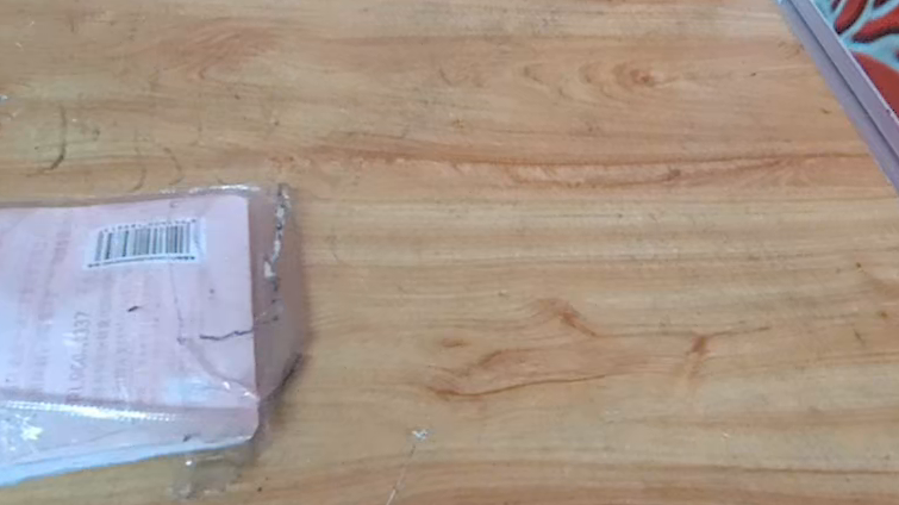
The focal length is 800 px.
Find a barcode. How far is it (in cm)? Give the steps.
Position in the image: (129, 243)
Edge pixels: (93, 245), (201, 238)
Size in pixels = √((201 - 93)² + (245 - 238)²) = 108 px
Actual size ≈ 2.9 cm
Distance = focal length × actual size / size in pixels = 800 × 2.9 / 108 = 21.5 cm
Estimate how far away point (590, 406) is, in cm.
21.9
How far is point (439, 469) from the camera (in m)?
0.200
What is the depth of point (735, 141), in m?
0.310
